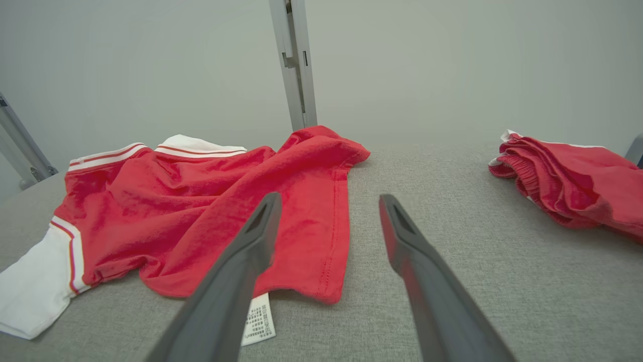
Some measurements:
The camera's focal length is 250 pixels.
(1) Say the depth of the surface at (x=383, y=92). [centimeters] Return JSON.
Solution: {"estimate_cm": 66.6}
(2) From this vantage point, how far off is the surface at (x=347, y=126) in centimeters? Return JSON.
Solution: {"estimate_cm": 72.8}
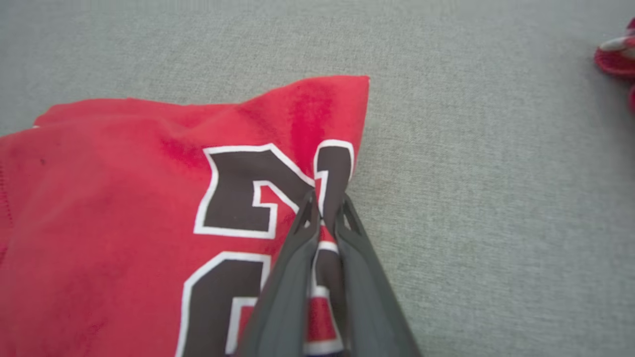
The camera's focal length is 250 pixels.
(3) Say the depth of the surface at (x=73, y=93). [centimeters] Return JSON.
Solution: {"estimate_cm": 17.8}
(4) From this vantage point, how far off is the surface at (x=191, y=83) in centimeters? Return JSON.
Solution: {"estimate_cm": 17.4}
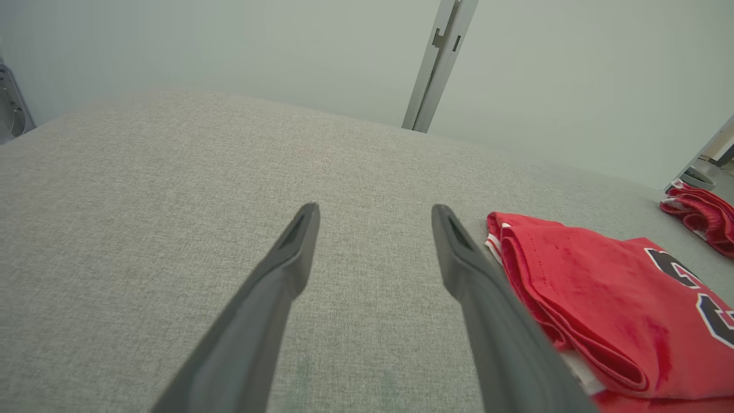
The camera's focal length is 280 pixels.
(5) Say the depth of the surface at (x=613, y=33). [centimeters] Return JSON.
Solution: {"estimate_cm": 65.2}
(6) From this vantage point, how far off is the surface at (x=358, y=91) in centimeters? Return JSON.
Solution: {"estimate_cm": 70.2}
